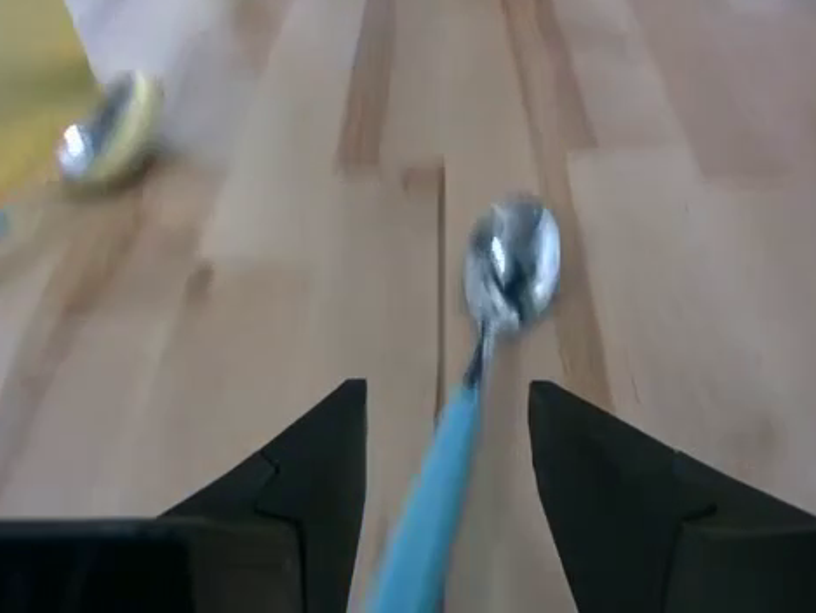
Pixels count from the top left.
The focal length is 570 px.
Hey, the gripper's getting a bit close to the blue spoon @ (x=512, y=263) — which way should it scoot sideways to back off?
Left.
Tell me whether the light-blue handle @ (x=444, y=443) needs to go down or up in the image to reach the blue spoon @ (x=512, y=263).
Up.
